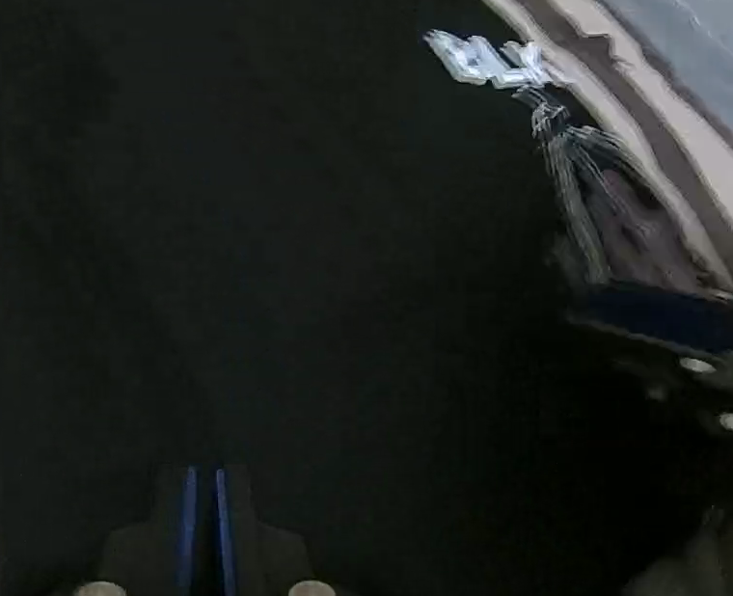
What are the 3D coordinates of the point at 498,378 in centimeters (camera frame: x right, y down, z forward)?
(4.1, 2.4, 17.7)

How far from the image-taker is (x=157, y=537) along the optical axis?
0.084m

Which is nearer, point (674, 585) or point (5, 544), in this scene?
point (5, 544)

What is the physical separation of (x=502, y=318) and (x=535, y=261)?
33 millimetres

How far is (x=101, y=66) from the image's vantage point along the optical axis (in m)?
0.202

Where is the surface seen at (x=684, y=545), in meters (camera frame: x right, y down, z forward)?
(0.113, 0.078, 0.167)

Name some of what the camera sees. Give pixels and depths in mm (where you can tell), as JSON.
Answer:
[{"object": "grey-blue cover", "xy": [700, 11]}, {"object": "black T-shirt", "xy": [238, 173], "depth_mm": 189}]

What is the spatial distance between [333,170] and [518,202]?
0.075m

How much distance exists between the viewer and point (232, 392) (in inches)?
5.74

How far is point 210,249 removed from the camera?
168 mm

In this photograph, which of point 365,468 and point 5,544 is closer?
point 5,544

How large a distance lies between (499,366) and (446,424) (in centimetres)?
2.9

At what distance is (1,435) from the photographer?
0.395 ft

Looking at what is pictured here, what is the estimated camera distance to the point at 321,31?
0.853ft

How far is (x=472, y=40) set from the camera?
0.289 m

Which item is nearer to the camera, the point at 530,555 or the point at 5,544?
the point at 5,544

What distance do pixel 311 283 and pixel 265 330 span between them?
23 mm

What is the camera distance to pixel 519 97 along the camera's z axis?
0.270m
